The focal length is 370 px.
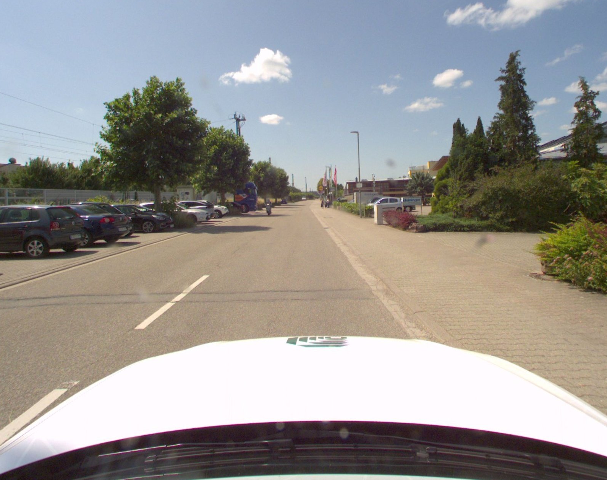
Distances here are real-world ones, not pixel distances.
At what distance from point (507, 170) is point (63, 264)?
1851cm

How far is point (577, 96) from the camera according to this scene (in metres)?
16.7

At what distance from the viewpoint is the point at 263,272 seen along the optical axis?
7855 millimetres

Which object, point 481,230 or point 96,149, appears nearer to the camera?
point 481,230

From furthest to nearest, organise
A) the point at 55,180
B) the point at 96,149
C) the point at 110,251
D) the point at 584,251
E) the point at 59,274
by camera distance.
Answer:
the point at 55,180 > the point at 96,149 > the point at 110,251 > the point at 59,274 > the point at 584,251

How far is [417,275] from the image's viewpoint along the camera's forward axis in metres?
7.00

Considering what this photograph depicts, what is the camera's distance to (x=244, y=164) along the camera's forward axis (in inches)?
1498

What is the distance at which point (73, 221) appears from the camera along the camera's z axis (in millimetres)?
11139

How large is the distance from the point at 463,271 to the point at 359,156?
21.3m

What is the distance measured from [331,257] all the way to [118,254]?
6410mm

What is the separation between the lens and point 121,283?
716 centimetres

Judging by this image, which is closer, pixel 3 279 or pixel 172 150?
pixel 3 279

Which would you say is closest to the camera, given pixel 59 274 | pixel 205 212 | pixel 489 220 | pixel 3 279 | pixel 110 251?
pixel 3 279

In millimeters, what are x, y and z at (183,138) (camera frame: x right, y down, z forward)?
(-6766, -5628, 20440)

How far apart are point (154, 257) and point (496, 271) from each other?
8.41 m

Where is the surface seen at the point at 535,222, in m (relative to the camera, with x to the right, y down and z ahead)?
(9.18, -0.71, 14.49)

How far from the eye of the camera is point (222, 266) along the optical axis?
8613 millimetres

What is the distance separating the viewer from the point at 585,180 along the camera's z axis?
13.7 meters

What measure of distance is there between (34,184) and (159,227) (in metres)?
39.1

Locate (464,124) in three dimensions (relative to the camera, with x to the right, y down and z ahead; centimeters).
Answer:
(861, -609, 1899)

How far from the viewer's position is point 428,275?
690 cm

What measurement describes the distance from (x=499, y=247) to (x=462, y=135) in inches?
411

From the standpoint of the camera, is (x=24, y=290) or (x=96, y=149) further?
(x=96, y=149)
